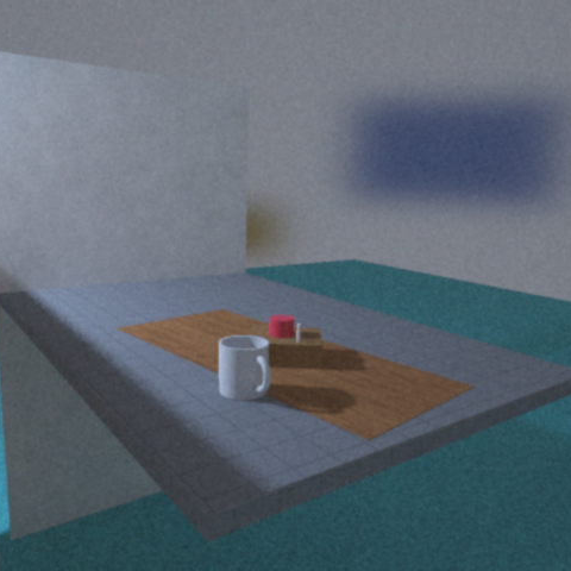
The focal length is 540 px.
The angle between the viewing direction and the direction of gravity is 79°.
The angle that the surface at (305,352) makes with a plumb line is 0°.
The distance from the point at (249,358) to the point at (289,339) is 17.8 centimeters.
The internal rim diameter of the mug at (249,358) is 6.6 centimeters.
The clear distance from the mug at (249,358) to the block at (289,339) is 7.1 centimeters.
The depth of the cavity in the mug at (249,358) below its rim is 7.2 centimeters.
